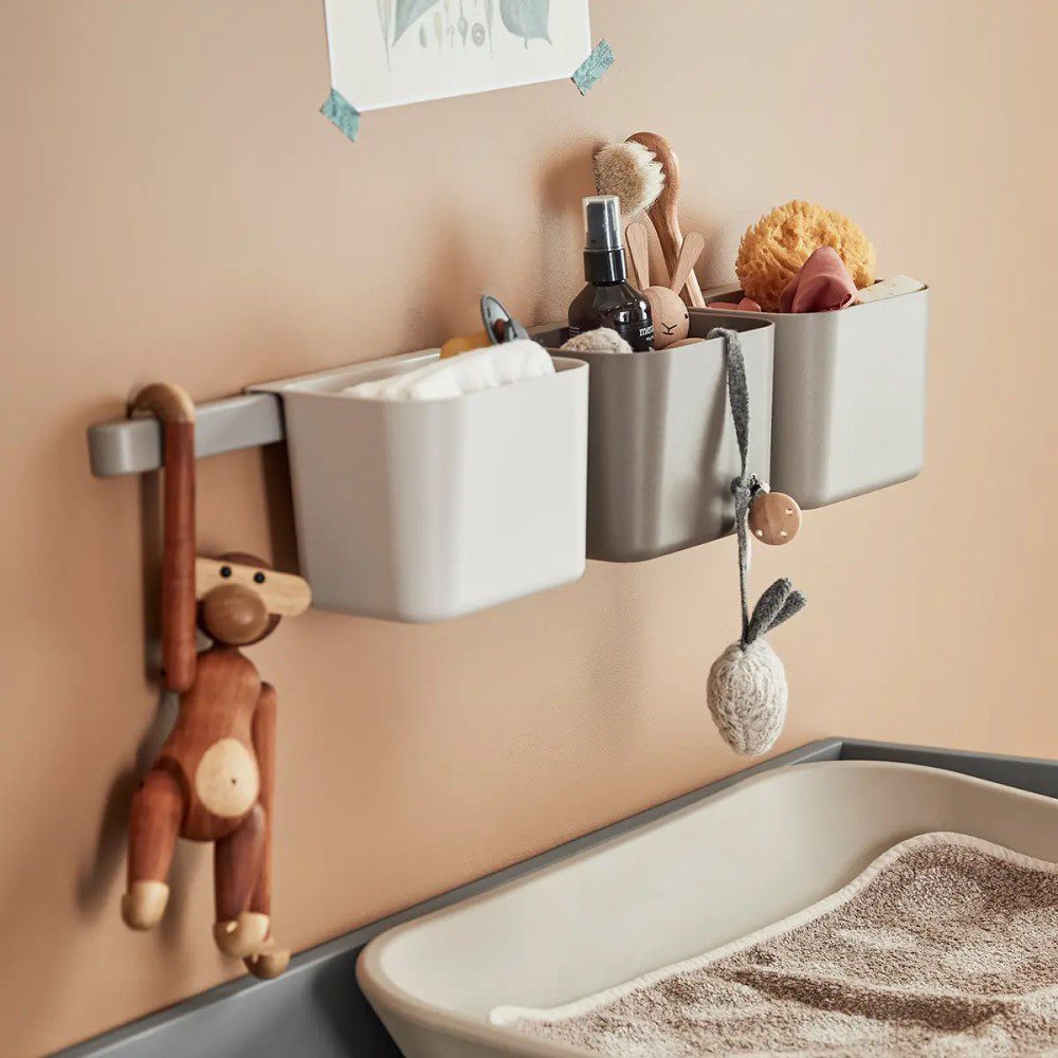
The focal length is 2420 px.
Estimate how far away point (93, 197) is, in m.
1.13
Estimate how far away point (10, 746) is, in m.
1.12
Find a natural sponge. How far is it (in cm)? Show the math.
Pixel: (796, 247)
Edges: (735, 265), (863, 234)
Span in the image = √((863 − 735)² + (265 − 234)²) = 132 px
Actual span ≈ 7.5 cm
Distance from the camera = focal length × actual span / span in the image = 2420 × 7.5 / 132 = 137.5 cm
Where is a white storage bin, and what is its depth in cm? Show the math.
Pixel: (435, 492)
Edges: (295, 495), (584, 486)
Span in the image = √((584 − 295)² + (495 − 486)²) = 289 px
Actual span ≈ 13.9 cm
Distance from the camera = focal length × actual span / span in the image = 2420 × 13.9 / 289 = 116.4 cm
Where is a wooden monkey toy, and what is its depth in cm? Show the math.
Pixel: (211, 717)
Edges: (177, 387), (227, 954)
Span in the image = √((227 − 177)² + (954 − 387)²) = 569 px
Actual span ≈ 26.9 cm
Distance from the camera = focal length × actual span / span in the image = 2420 × 26.9 / 569 = 114.4 cm
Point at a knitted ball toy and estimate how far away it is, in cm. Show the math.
Pixel: (750, 657)
Edges: (737, 333), (753, 755)
Span in the image = √((753 − 737)² + (755 − 333)²) = 422 px
Actual span ≈ 23.1 cm
Distance from the camera = focal length × actual span / span in the image = 2420 × 23.1 / 422 = 132.5 cm
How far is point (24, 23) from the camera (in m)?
1.09
